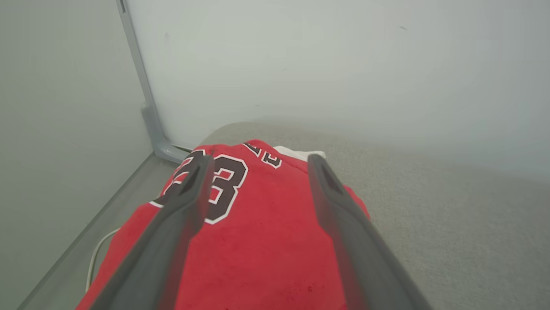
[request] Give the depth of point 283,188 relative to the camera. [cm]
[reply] 25.7 cm
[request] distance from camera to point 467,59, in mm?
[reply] 412 mm
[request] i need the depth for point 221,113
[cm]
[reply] 67.9 cm
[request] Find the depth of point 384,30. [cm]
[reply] 42.5 cm
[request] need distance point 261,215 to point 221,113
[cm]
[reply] 49.9 cm
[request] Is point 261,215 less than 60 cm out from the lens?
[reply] yes
